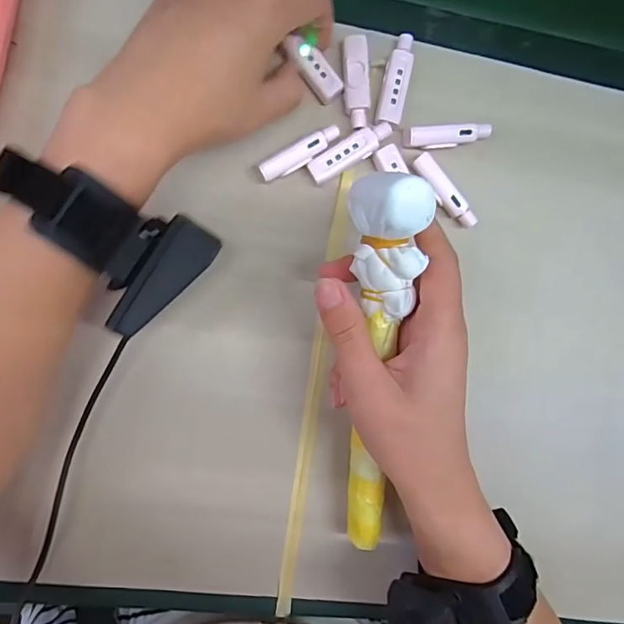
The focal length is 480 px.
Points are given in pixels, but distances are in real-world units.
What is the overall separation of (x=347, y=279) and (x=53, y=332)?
0.15 meters

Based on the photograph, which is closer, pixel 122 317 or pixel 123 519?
pixel 122 317

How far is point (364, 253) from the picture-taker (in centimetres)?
23.9

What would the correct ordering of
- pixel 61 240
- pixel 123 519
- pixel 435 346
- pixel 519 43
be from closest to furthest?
1. pixel 61 240
2. pixel 435 346
3. pixel 123 519
4. pixel 519 43

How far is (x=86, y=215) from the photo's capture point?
206 millimetres

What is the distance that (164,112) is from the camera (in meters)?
0.22

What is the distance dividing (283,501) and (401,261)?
0.577 feet

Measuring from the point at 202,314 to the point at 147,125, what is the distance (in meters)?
0.12

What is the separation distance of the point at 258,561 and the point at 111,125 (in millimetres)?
262

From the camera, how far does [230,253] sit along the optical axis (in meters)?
0.29

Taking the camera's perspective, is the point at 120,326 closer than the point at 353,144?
Yes

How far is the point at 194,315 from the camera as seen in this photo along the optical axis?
296mm

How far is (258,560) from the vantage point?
0.30 meters

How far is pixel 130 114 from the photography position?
209mm

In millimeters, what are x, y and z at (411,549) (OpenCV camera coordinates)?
(60, 146, 293)

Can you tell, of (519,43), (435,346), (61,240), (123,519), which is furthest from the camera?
(519,43)

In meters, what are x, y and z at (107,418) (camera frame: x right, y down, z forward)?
(-0.124, 0.064, 0.283)

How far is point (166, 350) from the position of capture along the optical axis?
29.4 cm

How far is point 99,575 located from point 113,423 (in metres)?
0.09

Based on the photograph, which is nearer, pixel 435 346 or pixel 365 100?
pixel 435 346

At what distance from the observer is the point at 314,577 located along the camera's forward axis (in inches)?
11.93

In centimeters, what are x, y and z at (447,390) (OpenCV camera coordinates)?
(6.5, 3.8, 23.3)

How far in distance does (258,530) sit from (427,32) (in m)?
0.34
